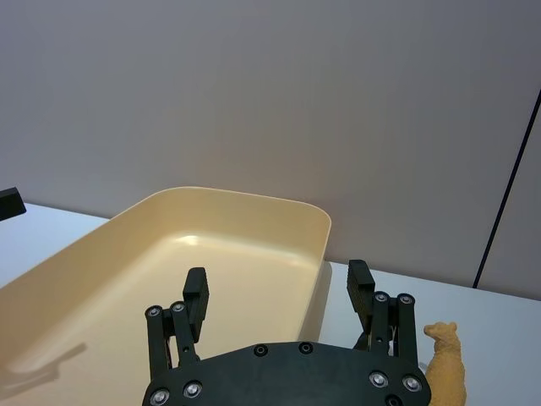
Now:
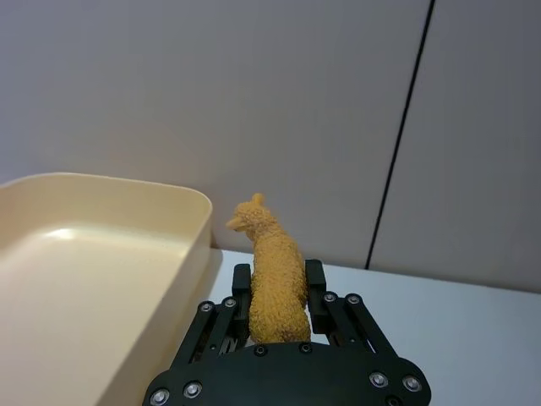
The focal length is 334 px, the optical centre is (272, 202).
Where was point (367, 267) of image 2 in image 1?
[475, 286]
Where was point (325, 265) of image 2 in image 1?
[432, 282]
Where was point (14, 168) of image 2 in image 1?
[151, 182]
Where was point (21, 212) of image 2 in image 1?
[159, 219]
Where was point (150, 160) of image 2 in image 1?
[271, 176]
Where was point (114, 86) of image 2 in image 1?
[248, 112]
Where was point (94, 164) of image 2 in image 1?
[220, 179]
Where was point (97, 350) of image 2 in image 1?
[236, 342]
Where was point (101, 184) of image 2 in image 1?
[225, 197]
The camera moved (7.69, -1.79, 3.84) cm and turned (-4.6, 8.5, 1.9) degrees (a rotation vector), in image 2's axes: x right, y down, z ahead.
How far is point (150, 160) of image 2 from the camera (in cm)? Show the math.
In image 1: (271, 176)
Lens distortion: small
With the camera's turn undone = (271, 176) rotated by (4.6, -8.5, -1.9) degrees = (219, 149)
Shift in x = 219 - 150 = 69 px
Pixels from centre = 219 - 272 = -53 px
Depth = (focal length * move right - pixels from centre * move ahead) / shift = (334 * 7.69 - (-53) * 3.84) / 69 = (2568.46 - (-203.52)) / 69 = 2771.98 / 69 = 40.2 cm
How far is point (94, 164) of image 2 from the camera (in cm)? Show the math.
In image 1: (220, 179)
Lens distortion: small
With the camera's turn undone = (220, 179) rotated by (4.6, -8.5, -1.9) degrees = (166, 153)
Shift in x = 166 - 94 = 72 px
Pixels from centre = 166 - 272 = -106 px
Depth = (focal length * move right - pixels from centre * move ahead) / shift = (334 * 7.69 - (-106) * 3.84) / 72 = (2568.46 - (-407.04)) / 72 = 2975.5 / 72 = 41.3 cm
